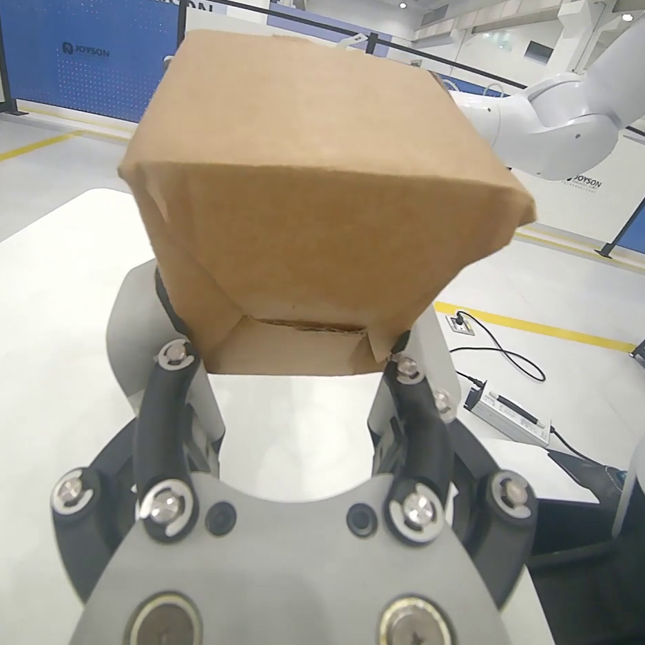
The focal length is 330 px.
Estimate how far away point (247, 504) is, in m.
0.062
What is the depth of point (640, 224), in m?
3.005
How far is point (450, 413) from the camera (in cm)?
8.5
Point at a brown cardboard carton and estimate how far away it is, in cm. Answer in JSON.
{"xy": [312, 191], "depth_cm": 6.0}
